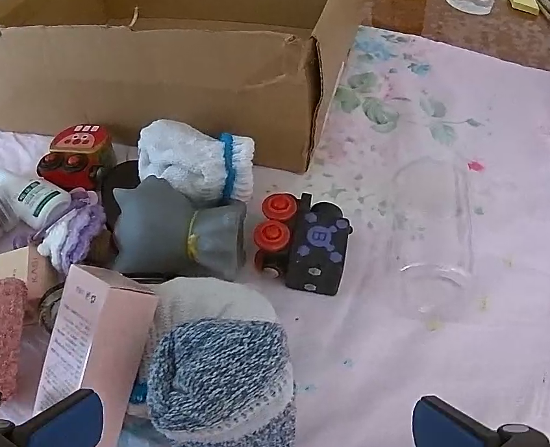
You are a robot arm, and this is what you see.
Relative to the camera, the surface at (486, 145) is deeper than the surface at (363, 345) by 10.2cm.
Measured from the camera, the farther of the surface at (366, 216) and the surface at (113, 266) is the surface at (366, 216).
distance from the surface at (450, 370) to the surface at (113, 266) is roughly 19.0cm
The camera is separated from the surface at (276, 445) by 18.7cm.
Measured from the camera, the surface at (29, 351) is 24.3cm away.
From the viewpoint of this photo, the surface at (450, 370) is 23.1cm away.
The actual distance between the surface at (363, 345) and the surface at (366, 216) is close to 8.9cm.
